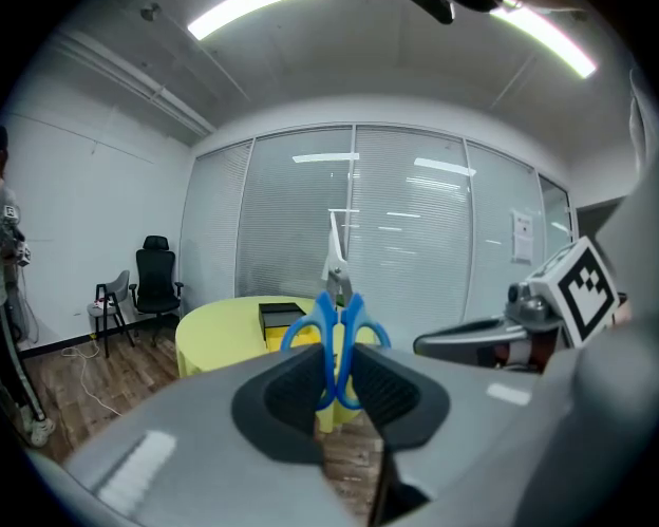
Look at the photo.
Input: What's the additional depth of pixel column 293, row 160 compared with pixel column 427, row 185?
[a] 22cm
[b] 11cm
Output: a
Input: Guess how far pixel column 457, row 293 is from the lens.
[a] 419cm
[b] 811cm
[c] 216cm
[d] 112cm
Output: d
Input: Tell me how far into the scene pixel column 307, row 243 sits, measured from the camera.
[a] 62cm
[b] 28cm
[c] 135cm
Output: c
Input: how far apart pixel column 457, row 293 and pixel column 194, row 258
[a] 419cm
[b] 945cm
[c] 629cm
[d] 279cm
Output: d
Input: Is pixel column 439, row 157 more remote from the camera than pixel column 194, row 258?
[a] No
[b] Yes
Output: a
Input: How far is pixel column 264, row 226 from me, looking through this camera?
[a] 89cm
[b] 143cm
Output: b
